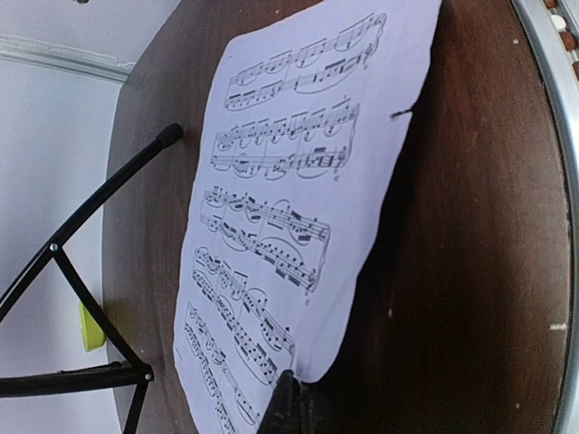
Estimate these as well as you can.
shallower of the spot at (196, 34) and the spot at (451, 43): The spot at (451, 43)
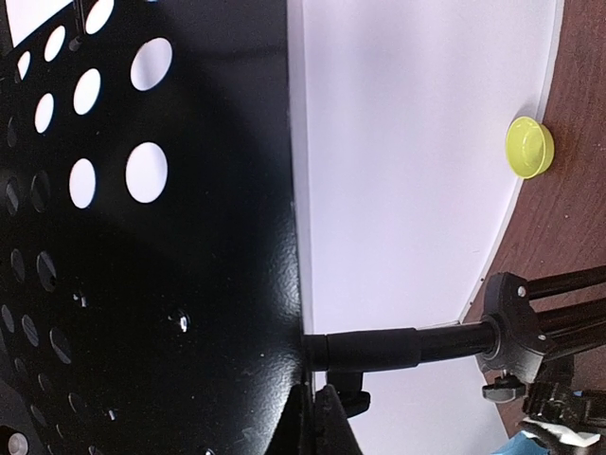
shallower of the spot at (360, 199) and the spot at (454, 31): The spot at (454, 31)
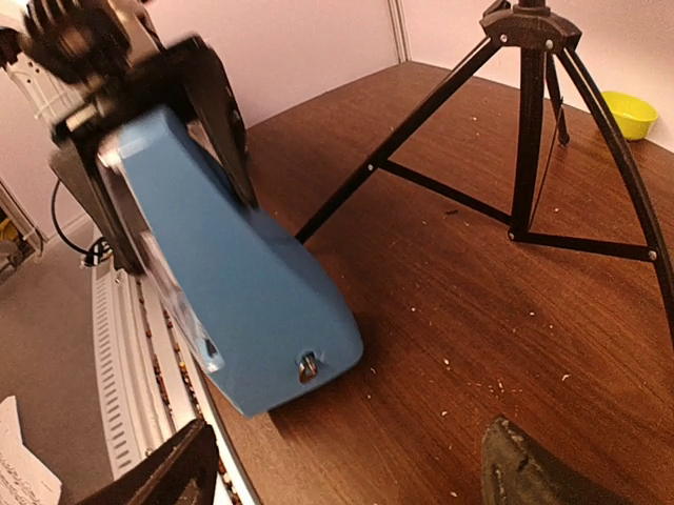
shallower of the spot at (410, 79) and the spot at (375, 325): The spot at (375, 325)
